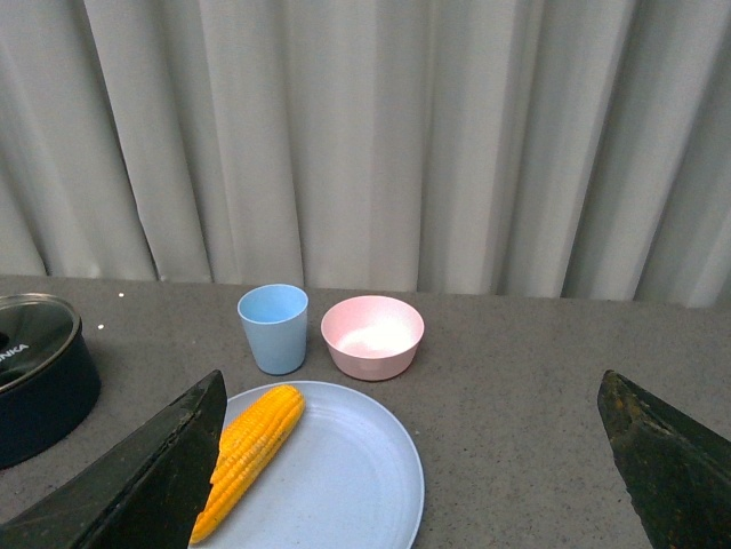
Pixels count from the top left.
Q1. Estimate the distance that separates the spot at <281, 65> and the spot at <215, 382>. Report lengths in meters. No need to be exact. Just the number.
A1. 0.52

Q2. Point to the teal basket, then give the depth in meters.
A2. Not in frame.

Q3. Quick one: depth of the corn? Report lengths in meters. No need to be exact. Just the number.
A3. 0.38

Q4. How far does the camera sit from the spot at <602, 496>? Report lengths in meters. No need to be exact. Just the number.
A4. 0.39

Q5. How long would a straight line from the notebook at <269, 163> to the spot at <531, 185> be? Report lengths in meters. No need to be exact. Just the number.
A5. Not found.

